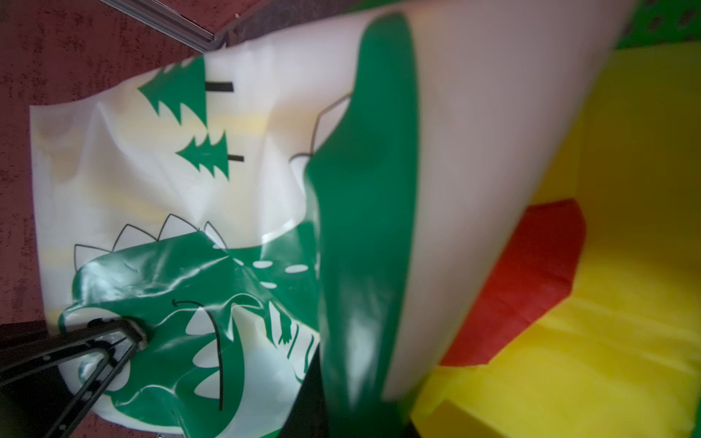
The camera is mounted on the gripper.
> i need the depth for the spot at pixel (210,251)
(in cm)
11.0 cm.
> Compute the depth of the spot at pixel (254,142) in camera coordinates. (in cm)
Maybe 8.3 cm.
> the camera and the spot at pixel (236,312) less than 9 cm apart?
no
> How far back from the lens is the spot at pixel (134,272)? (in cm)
Estimated at 12.5 cm.
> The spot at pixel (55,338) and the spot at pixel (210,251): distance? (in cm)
My estimate is 11.8 cm.
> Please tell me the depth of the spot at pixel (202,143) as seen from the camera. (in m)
0.095 m from the camera.
